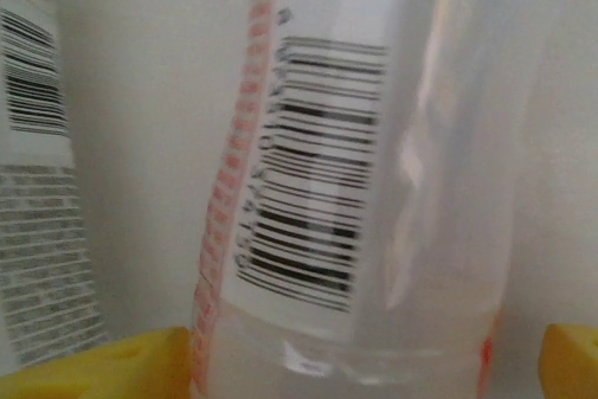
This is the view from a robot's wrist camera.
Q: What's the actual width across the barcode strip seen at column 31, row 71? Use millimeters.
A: Around 12 mm.
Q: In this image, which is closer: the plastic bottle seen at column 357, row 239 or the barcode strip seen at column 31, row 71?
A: The plastic bottle.
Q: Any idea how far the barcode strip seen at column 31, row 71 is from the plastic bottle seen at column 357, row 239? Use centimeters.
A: Around 8.9 cm.
